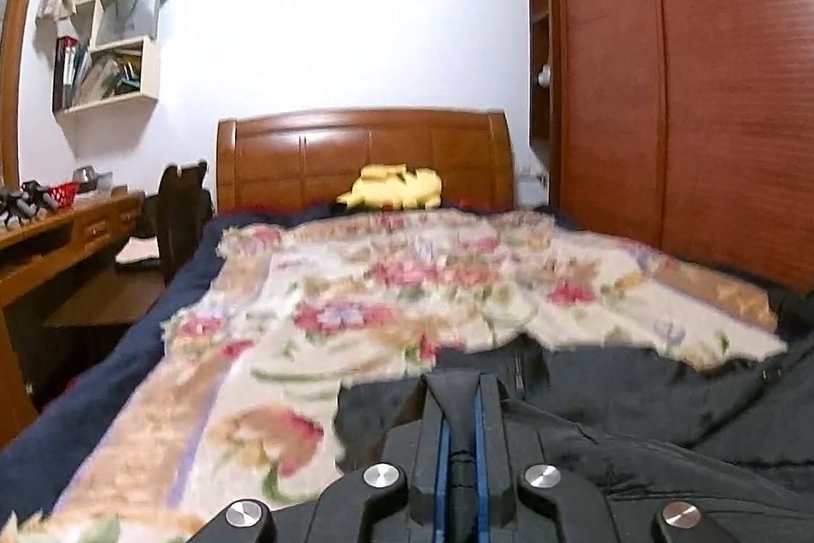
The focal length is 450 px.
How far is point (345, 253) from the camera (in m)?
1.381
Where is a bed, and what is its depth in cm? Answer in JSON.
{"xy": [125, 390], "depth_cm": 53.8}
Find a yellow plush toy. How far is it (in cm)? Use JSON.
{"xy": [394, 187], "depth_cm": 184.9}
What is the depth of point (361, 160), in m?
1.939
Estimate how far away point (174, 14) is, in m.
1.512
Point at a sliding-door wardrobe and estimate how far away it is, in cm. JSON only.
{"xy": [707, 84], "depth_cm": 107.2}
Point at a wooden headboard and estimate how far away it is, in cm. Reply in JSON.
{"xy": [367, 148], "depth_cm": 194.6}
